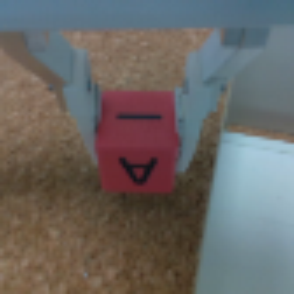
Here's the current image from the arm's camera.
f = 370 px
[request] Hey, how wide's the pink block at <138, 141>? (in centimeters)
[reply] 4 cm
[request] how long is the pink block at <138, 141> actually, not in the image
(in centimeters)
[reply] 5 cm
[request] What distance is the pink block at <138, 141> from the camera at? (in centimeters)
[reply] 18 cm
